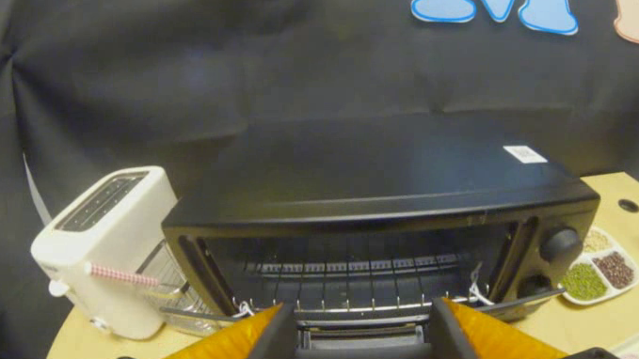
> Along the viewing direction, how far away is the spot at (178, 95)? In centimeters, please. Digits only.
46.4
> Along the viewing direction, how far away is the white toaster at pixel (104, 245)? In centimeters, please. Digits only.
23.8
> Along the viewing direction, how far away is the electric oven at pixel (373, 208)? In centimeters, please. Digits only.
18.4
